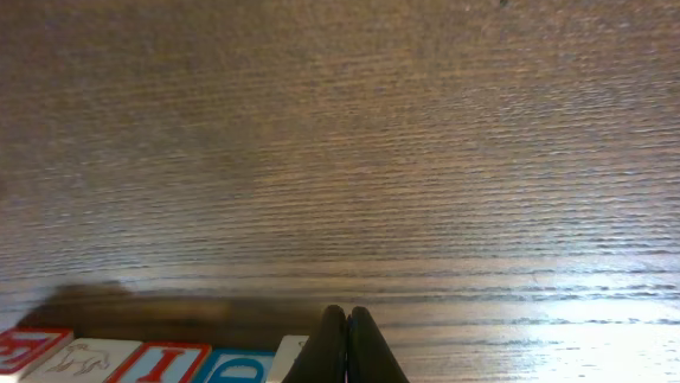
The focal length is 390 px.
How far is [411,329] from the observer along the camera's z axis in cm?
15.3

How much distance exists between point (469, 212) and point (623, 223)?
55 mm

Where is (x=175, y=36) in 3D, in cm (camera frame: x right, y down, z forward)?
(-6.0, -5.7, 14.0)

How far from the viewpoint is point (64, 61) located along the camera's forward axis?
0.479 feet

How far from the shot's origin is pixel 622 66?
12.8 cm

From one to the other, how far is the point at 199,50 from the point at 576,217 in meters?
0.151

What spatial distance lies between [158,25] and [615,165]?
6.81 inches

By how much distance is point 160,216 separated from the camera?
0.154 metres

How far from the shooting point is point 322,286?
0.153 m

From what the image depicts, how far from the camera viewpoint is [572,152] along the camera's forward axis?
0.442ft

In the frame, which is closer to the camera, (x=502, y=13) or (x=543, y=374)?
(x=502, y=13)

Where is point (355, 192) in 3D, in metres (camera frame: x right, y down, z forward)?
(0.006, 0.000, 0.145)

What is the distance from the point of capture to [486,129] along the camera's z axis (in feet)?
0.447

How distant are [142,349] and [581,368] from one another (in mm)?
176

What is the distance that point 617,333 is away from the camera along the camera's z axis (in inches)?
5.72

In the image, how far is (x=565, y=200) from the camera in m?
0.138

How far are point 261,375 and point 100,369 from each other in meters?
0.061

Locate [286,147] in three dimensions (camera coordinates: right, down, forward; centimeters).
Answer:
(-2.0, -1.6, 14.4)

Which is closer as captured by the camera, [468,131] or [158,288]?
[468,131]

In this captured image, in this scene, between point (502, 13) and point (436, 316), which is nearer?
point (502, 13)

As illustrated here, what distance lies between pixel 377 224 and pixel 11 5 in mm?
161
